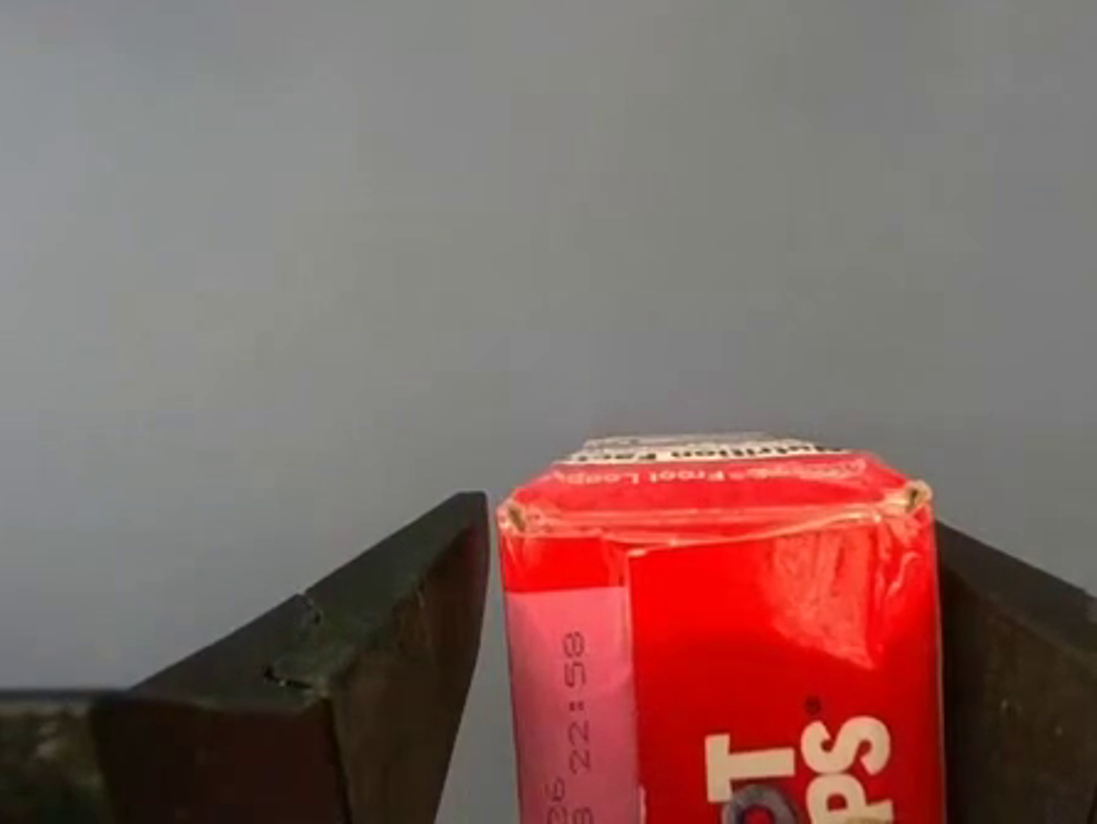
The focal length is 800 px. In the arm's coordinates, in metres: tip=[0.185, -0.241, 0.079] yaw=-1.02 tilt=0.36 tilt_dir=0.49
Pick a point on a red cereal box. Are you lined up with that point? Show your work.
Red cereal box: at (718, 556)
Where the gripper would land: (670, 526)
Error right in the picture ~ 0.001 m
Error up in the picture ~ 0.003 m
Picture right, in the arm's axes = (cos(yaw), sin(yaw)) = (cos(-1.02), sin(-1.02)) = (0.523, -0.852)
Picture up, in the arm's axes = (-sin(yaw), cos(yaw)) = (0.852, 0.523)
Move = error right * picture right + error up * picture up = 0.001 * (0.523, -0.852) + 0.003 * (0.852, 0.523) = (0.003, 0.001) m
New position = tip + move = (0.185, -0.241) + (0.003, 0.001) = (0.188, -0.240) m
Distance to move = sqrt(0.003**2 + 0.001**2) = 0.003 m
Lined up (within 0.02 m)? 0.003 < 0.02, so yes
